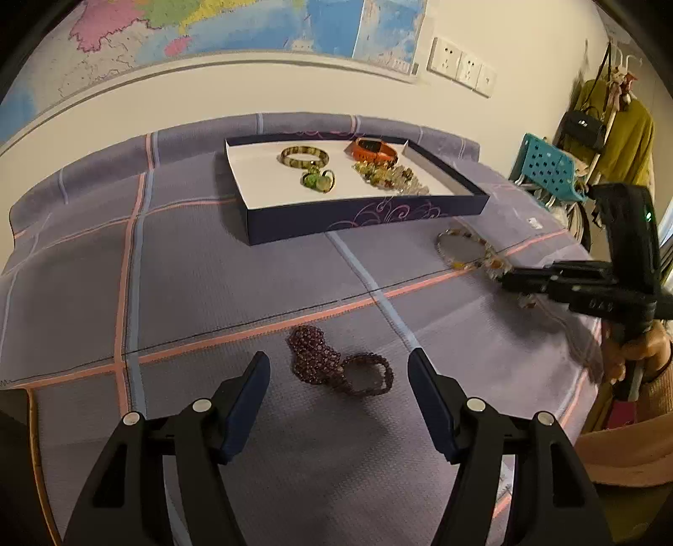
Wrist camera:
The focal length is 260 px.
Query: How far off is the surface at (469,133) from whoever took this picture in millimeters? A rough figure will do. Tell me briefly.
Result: Roughly 538 millimetres from the viewpoint.
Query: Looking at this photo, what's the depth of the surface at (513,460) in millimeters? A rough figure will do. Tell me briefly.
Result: The depth is 104 millimetres.
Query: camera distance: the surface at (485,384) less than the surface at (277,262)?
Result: yes
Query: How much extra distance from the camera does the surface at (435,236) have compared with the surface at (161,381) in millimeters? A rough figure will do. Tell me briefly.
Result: The surface at (435,236) is 132 millimetres farther back.
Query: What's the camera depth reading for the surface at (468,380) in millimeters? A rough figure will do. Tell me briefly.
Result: 141 millimetres.
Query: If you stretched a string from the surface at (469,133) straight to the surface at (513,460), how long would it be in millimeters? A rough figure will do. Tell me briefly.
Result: They're about 729 millimetres apart.
